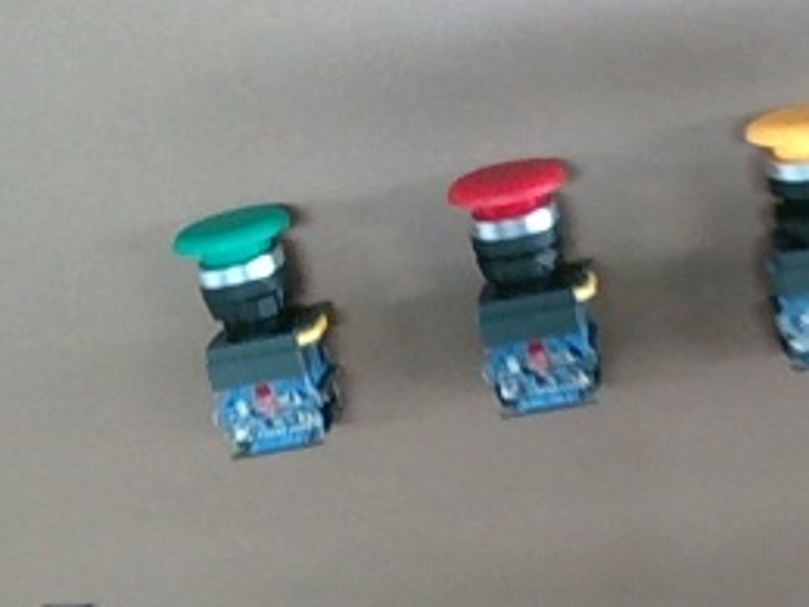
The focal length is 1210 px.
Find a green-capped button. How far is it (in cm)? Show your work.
Position in the image: (222, 241)
Endpoints: (183, 254), (289, 219)
Size in pixels = √((289 − 183)² + (254 − 219)²) = 112 px
Actual size ≈ 3.5 cm
Depth = focal length × actual size / size in pixels = 1210 × 3.5 / 112 = 37.8 cm
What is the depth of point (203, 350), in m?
0.425
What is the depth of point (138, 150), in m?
0.411
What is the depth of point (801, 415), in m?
0.415
